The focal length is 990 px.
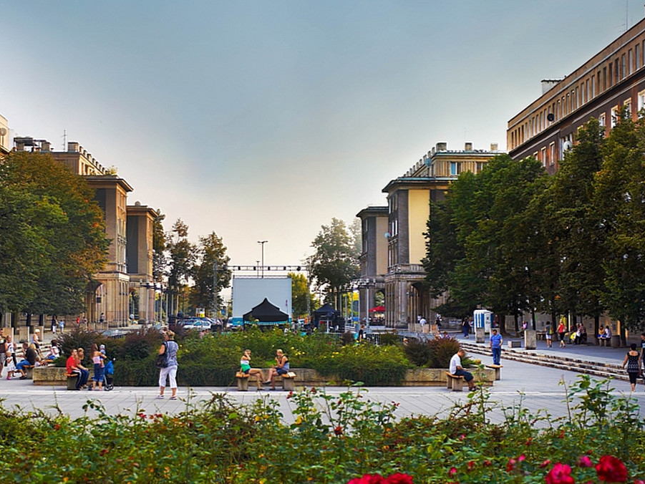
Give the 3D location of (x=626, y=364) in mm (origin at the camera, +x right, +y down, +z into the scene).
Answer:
(9527, 3849, 31394)

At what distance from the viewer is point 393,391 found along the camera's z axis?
89.9ft

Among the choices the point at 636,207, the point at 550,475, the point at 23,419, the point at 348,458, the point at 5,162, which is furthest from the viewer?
the point at 5,162

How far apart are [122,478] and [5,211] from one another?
5590cm

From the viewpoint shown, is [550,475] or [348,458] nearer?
[550,475]

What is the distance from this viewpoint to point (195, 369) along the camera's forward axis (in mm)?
28663

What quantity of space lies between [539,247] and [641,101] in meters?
10.9

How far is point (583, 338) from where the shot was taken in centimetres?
5938

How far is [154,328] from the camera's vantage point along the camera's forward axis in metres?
34.4

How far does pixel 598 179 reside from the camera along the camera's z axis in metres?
48.4

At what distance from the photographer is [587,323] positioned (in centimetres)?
7271

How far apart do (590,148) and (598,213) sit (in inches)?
238

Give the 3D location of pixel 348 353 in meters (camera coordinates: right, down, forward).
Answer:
(0.80, 3.47, 30.81)

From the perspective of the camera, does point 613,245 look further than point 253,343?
Yes

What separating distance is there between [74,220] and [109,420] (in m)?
68.6

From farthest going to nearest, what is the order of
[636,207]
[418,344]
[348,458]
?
[636,207]
[418,344]
[348,458]

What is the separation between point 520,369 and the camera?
3991 cm

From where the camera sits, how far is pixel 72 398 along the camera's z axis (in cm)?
2404

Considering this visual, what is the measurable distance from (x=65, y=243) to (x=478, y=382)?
6418cm

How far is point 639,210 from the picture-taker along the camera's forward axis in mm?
43922

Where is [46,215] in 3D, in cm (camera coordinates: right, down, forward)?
(-1852, -176, 6564)

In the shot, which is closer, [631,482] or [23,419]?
[631,482]

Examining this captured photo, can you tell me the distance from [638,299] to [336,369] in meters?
21.9
